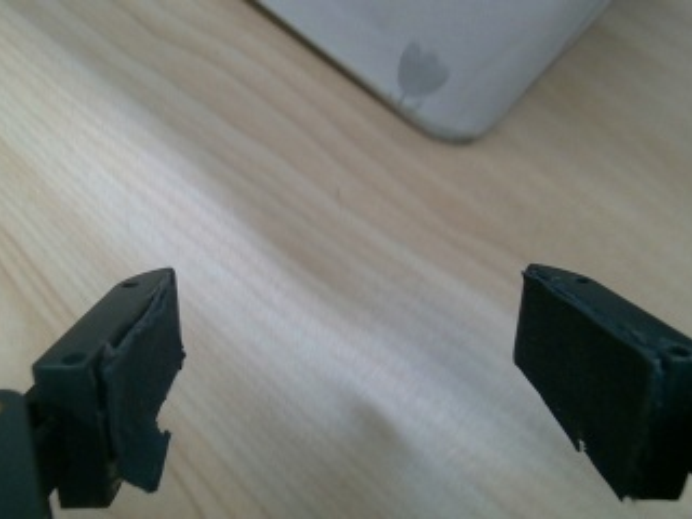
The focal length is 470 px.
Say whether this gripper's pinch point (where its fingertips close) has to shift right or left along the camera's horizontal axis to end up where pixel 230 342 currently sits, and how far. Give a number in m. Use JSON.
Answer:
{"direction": "left", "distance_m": 0.032}

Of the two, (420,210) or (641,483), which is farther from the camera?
(420,210)

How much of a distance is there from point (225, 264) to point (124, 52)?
0.095 m

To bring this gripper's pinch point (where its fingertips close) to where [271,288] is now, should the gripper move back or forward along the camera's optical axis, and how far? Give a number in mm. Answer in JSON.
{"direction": "forward", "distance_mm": 27}

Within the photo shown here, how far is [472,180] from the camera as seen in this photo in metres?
0.181

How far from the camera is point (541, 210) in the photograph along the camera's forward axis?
0.183 m

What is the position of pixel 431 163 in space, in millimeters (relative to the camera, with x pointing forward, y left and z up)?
(180, -32, 36)

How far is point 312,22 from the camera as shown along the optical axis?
0.180 metres

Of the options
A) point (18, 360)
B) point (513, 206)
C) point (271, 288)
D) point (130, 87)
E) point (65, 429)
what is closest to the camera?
point (65, 429)

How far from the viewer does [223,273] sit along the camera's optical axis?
13.8 centimetres

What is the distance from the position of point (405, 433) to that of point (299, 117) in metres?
0.114

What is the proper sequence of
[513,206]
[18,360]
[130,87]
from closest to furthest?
[18,360]
[130,87]
[513,206]

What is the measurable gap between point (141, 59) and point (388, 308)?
0.127 metres

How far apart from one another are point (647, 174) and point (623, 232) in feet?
0.130

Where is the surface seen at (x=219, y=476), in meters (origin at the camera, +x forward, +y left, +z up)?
(0.113, 0.031, -0.053)

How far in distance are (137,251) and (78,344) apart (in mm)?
74

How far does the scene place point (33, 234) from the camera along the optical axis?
12.7 cm

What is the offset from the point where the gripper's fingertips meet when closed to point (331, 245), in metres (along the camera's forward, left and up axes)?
(0.039, 0.005, 0.011)

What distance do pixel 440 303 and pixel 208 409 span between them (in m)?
0.077

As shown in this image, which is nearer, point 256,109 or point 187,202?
point 187,202

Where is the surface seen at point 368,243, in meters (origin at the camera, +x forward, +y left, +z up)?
(0.156, -0.007, 0.005)

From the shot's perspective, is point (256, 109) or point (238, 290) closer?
point (238, 290)

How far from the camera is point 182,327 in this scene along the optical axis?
126mm

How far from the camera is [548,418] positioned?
0.144 m

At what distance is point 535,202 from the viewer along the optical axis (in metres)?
0.185

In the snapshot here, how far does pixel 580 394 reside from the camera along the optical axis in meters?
0.080

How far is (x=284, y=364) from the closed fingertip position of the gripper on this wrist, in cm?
3.4
